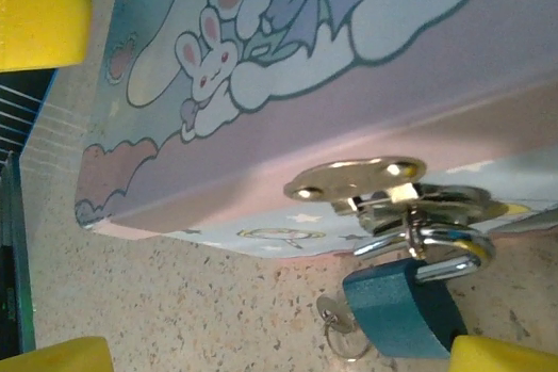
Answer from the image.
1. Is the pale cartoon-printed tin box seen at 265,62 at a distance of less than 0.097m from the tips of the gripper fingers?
yes
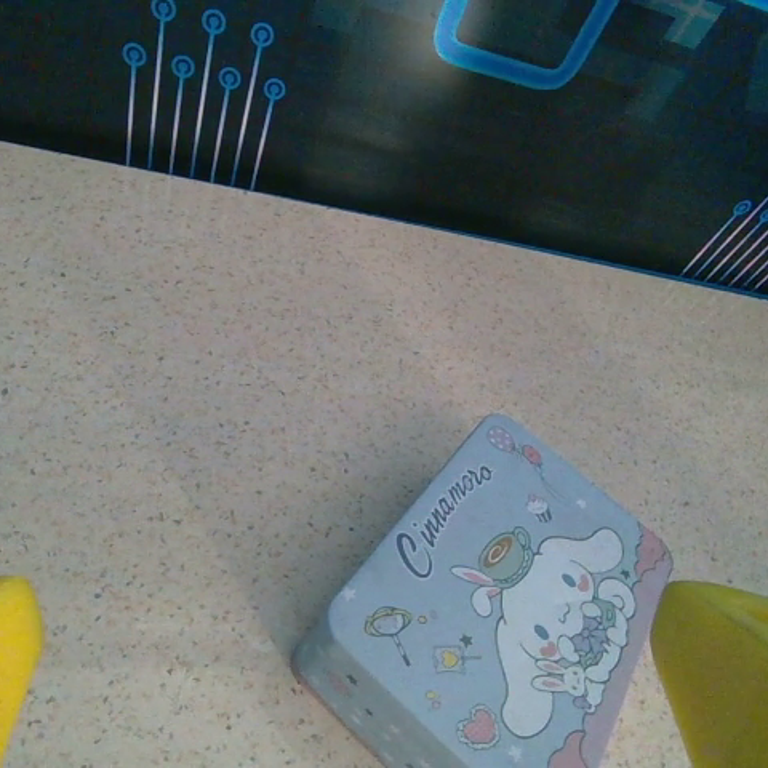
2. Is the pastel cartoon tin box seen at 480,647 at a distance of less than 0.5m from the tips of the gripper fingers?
yes
